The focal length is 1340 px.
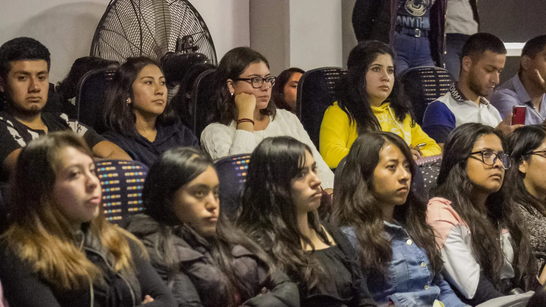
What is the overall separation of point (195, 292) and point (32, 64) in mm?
1917

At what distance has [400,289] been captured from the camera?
4180 mm

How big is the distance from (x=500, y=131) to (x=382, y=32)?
3005 millimetres

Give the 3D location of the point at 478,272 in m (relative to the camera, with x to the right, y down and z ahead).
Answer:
(0.68, 0.40, 4.45)

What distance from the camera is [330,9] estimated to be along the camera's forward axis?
9.29m

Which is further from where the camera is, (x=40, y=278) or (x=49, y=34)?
(x=49, y=34)

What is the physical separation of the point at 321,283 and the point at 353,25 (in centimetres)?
484

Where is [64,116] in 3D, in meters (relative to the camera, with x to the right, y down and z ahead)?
(-0.81, -0.14, 5.25)

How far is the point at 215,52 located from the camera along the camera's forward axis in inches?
338

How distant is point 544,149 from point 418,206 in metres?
0.97

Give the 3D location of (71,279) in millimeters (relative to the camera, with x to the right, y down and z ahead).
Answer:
(-441, 275, 2932)

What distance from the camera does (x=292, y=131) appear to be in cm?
586

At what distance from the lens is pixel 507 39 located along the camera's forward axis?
38.4ft

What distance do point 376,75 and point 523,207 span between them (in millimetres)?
1353

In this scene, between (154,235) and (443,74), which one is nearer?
(154,235)

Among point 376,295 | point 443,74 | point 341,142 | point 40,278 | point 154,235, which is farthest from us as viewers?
point 443,74

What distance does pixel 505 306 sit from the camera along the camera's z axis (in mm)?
3900

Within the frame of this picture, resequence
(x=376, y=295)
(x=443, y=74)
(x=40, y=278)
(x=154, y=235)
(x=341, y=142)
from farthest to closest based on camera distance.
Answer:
(x=443, y=74), (x=341, y=142), (x=376, y=295), (x=154, y=235), (x=40, y=278)

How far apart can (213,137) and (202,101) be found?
574 mm

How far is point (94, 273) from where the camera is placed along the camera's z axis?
304 cm

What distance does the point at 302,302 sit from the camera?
3816 mm

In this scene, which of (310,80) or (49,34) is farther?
(49,34)

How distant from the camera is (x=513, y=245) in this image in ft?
16.1
